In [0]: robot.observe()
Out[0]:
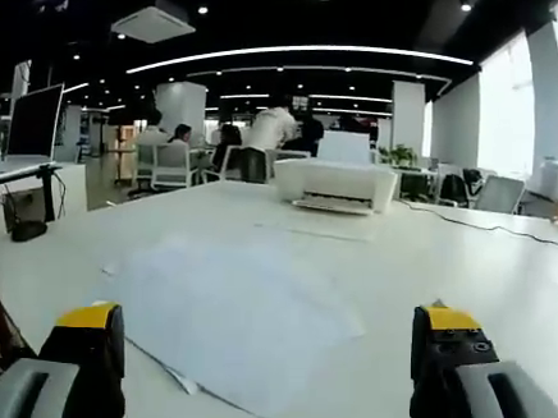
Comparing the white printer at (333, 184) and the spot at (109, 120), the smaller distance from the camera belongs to the white printer at (333, 184).
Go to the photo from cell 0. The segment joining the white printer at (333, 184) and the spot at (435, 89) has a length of 6.1 m.
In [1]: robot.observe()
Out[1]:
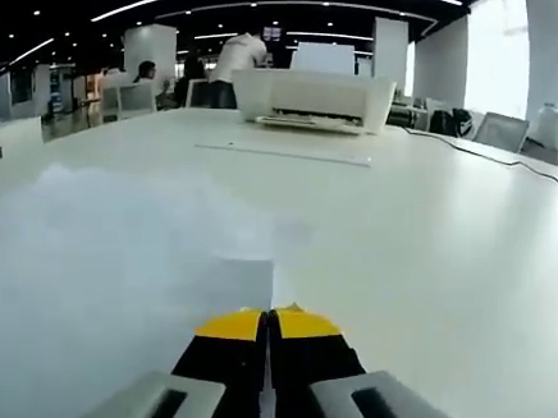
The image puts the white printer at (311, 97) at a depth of 0.7 m.
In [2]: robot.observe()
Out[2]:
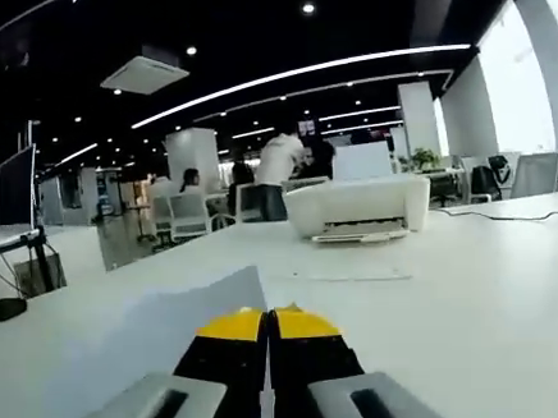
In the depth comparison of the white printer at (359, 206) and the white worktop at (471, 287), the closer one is the white worktop.
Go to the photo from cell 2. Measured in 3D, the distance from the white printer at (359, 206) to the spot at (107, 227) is 5.5 m.
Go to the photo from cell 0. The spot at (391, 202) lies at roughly 1.1 m from the camera.
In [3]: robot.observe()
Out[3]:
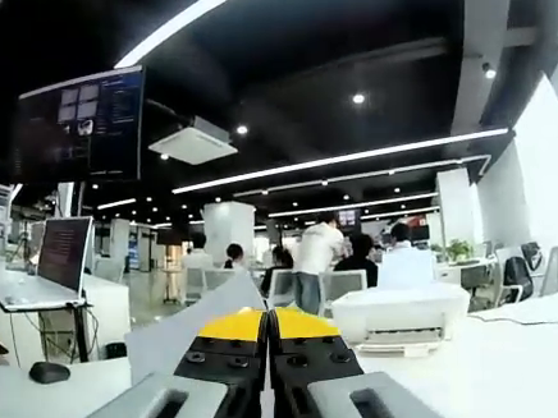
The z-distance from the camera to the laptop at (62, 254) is 0.6 m.
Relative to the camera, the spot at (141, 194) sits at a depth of 5.1 m.
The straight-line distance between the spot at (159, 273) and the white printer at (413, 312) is 5.1 m.
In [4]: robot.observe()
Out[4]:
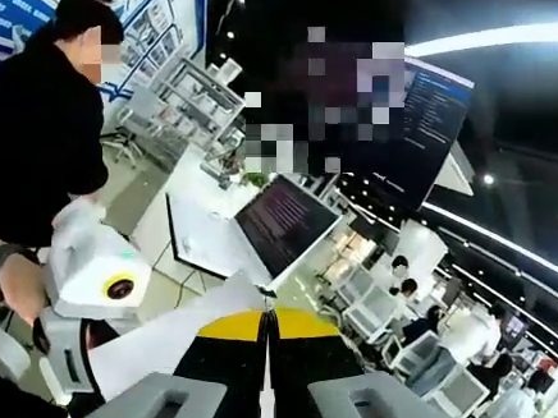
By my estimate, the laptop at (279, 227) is 0.7 m from the camera.
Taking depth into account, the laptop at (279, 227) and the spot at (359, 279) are 2.7 m apart.
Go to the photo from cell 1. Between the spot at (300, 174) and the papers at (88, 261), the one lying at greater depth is the spot at (300, 174).
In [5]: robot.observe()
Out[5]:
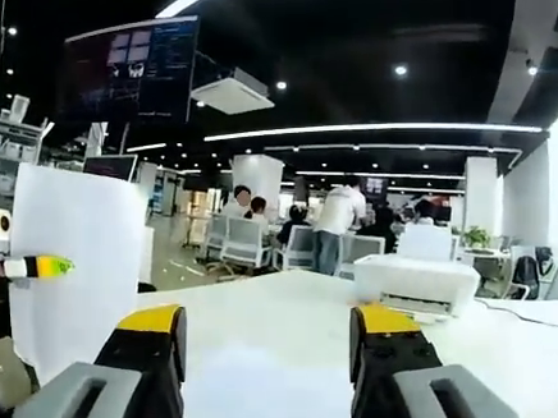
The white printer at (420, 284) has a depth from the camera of 0.8 m.
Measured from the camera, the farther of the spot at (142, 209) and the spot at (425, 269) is the spot at (425, 269).
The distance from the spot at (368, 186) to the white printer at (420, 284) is 2.7 m.
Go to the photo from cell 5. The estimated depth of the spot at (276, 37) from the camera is 2.6 m.
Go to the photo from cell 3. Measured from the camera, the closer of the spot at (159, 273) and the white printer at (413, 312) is the white printer at (413, 312).
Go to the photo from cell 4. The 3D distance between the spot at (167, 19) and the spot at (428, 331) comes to 4.2 m.
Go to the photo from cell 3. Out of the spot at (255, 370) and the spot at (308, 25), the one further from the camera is the spot at (308, 25).
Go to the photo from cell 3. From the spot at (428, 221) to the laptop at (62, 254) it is 6.0 m.
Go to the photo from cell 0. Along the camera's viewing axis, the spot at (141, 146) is 3.0 m out.
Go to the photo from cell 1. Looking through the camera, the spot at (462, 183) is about 0.3 m away.
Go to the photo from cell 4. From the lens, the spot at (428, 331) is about 2.1 m away.
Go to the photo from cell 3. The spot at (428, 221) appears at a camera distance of 5.2 m.
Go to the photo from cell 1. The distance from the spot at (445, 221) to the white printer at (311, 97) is 0.5 m.
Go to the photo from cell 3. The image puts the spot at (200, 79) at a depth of 2.7 m.
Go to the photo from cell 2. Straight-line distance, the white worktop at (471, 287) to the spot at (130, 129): 5.9 m.
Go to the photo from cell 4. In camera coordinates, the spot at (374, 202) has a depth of 5.8 m.
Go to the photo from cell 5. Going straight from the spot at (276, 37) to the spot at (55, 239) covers 3.1 m.
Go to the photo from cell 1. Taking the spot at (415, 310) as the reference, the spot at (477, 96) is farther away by 2.8 m.
